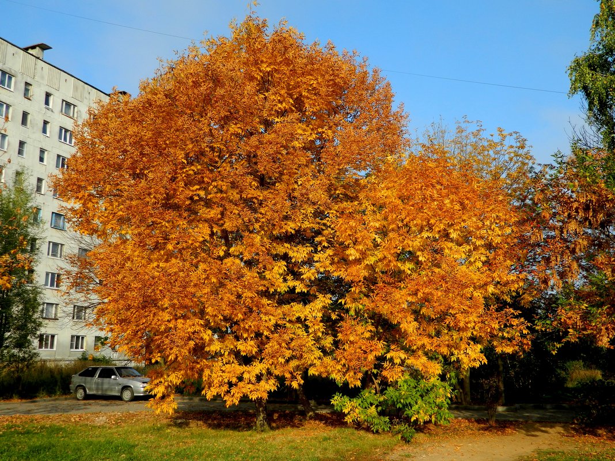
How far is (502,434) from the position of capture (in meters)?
14.2

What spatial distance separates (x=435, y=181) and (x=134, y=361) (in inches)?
328

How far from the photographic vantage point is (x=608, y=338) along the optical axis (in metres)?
11.0

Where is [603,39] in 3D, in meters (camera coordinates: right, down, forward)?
(9.17, -5.91, 15.16)

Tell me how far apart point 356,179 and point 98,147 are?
25.0 ft

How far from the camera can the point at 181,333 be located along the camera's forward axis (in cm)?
1037

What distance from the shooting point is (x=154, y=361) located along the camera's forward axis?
36.8ft

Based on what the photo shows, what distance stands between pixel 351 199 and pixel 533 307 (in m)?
6.77

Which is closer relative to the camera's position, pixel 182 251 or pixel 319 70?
pixel 182 251

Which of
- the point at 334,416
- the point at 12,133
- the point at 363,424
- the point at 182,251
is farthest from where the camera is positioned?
the point at 12,133

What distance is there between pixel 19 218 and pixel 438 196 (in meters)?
17.9

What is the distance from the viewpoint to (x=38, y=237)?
78.6 ft

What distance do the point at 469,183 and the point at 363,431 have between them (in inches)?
295

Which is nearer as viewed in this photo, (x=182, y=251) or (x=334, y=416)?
(x=182, y=251)

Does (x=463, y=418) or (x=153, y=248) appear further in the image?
(x=463, y=418)

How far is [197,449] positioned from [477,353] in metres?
6.94

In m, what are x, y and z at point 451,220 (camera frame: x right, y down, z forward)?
(3.37, -0.23, 11.47)

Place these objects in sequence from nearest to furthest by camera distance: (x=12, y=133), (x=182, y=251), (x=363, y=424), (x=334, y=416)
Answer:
1. (x=182, y=251)
2. (x=363, y=424)
3. (x=334, y=416)
4. (x=12, y=133)

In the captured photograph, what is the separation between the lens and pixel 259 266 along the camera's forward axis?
11953 millimetres

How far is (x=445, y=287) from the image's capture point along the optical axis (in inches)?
431

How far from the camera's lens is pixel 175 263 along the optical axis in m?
11.0

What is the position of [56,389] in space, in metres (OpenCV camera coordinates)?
(-13.82, 8.79, 26.95)

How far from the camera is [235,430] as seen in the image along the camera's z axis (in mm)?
14336
